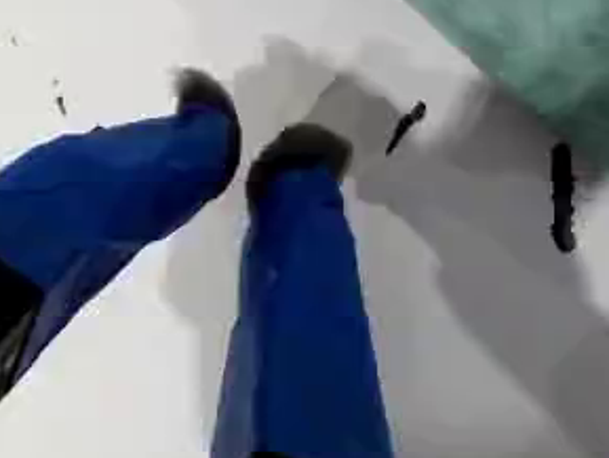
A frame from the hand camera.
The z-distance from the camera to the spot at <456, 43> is 16 cm.
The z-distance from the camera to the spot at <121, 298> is 20 cm.
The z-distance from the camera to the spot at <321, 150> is 17 cm.
